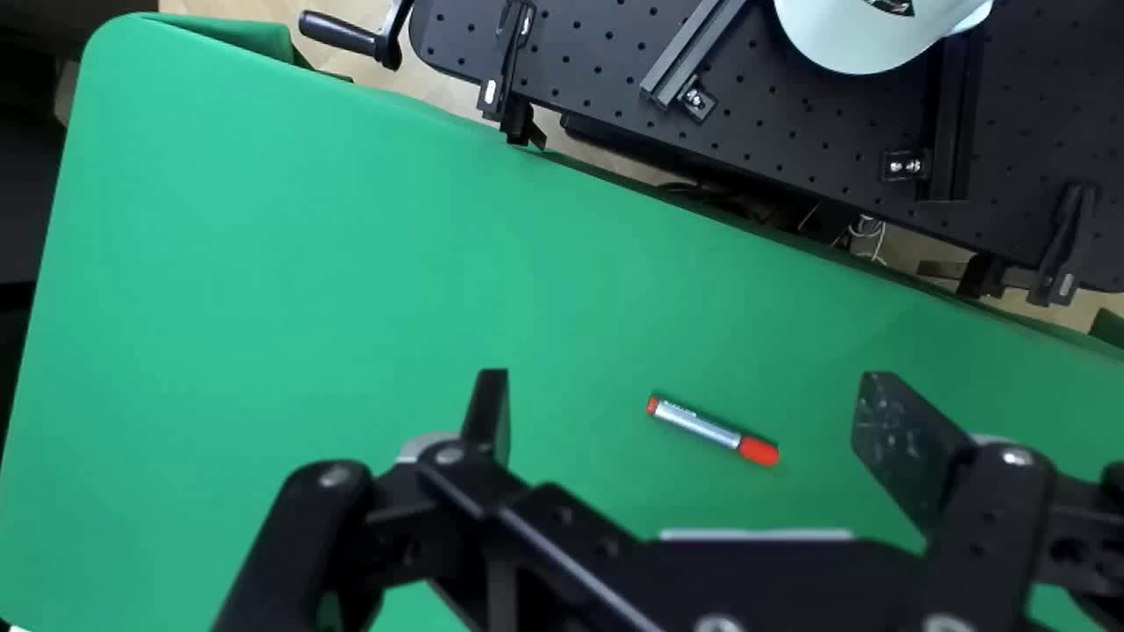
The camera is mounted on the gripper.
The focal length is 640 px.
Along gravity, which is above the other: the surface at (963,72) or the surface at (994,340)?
the surface at (963,72)

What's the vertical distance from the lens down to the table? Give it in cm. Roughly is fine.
~60 cm

